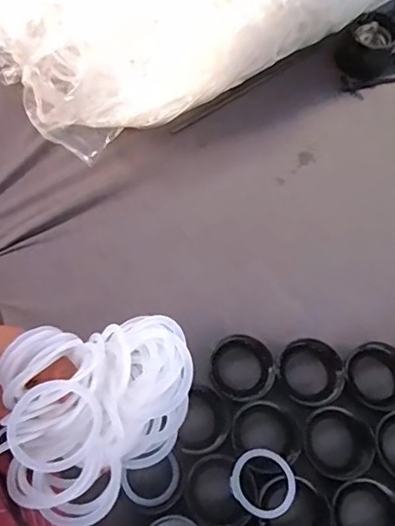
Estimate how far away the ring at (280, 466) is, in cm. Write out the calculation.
Endpoints: (262, 448), (262, 520)
Actual size ≈ 7.0 cm
Apparent size = 520 - 448 = 72 px
Focal length ≈ 510 px
Depth = focal length × actual size / apparent size = 510 × 7.0 / 72 = 49.6 cm
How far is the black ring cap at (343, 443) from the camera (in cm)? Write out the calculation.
Endpoints: (338, 406), (338, 481)
Actual size ≈ 7.6 cm
Apparent size = 481 - 406 = 75 px
Depth = focal length × actual size / apparent size = 510 × 7.6 / 75 = 51.7 cm
